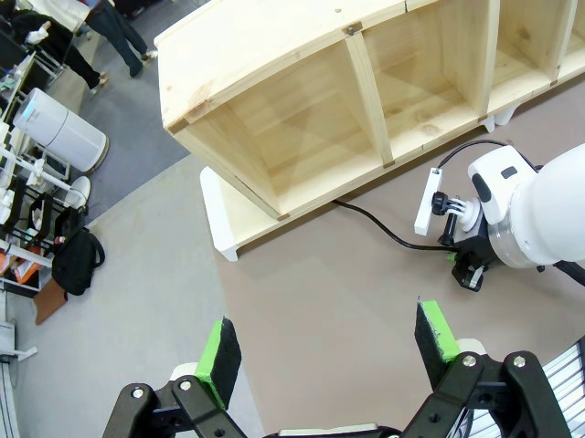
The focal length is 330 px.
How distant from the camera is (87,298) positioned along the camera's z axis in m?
1.938

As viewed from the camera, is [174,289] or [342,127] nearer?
[342,127]

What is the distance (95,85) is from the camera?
2.818m

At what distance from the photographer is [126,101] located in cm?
255.5

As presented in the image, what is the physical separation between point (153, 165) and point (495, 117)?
2.065 m

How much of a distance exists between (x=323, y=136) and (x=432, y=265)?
0.281 metres

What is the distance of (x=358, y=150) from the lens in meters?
0.523

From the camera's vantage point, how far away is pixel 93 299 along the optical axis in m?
1.909

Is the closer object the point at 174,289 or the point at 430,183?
the point at 430,183

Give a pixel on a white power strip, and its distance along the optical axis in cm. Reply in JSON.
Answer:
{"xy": [427, 200], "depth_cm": 35.7}

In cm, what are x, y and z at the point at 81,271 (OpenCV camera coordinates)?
(-142.8, 32.3, 191.8)

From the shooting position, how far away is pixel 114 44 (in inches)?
91.40

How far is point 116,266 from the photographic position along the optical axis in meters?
1.912

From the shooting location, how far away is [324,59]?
0.506 meters

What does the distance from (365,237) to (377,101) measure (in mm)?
240

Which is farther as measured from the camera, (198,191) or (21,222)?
(21,222)

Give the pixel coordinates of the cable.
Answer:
[388, 233]

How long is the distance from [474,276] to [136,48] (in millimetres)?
3232

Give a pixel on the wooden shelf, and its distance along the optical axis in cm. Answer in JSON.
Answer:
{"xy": [302, 119], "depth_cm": 58.0}

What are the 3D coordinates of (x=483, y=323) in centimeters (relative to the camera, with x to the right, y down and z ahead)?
(28.6, 15.0, 42.5)
